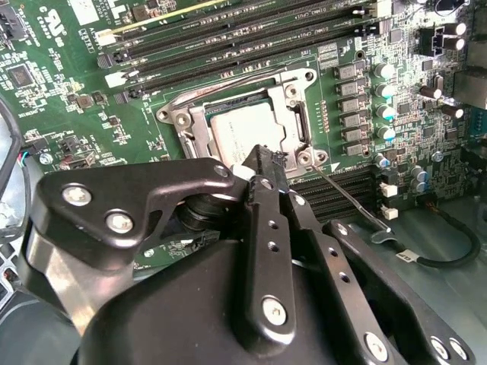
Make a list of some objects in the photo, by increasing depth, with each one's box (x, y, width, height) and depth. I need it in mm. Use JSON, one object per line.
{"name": "cylindrical capacitor", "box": [443, 23, 23, 13], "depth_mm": 165}
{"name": "black memory slot", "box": [123, 0, 193, 44], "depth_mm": 166}
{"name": "cylindrical capacitor", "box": [443, 38, 23, 13], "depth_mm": 168}
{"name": "black memory slot", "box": [125, 0, 224, 59], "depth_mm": 171}
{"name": "black memory slot", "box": [131, 11, 218, 67], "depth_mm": 172}
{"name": "cylindrical capacitor", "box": [374, 62, 22, 18], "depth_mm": 178}
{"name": "cylindrical capacitor", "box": [419, 86, 23, 14], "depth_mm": 182}
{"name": "black memory slot", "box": [142, 30, 212, 63], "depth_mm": 182}
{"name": "cylindrical capacitor", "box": [375, 83, 21, 16], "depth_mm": 183}
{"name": "black cable", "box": [416, 205, 66, 63], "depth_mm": 184}
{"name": "green motherboard", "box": [0, 0, 473, 210], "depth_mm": 186}
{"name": "cylindrical capacitor", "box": [441, 104, 23, 15], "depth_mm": 189}
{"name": "cylindrical capacitor", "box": [376, 104, 20, 16], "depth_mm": 189}
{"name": "cylindrical capacitor", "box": [377, 125, 19, 16], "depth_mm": 196}
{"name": "cylindrical capacitor", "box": [374, 154, 16, 15], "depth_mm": 206}
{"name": "cylindrical capacitor", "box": [411, 166, 17, 16], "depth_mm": 212}
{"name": "cylindrical capacitor", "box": [411, 180, 17, 13], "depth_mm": 218}

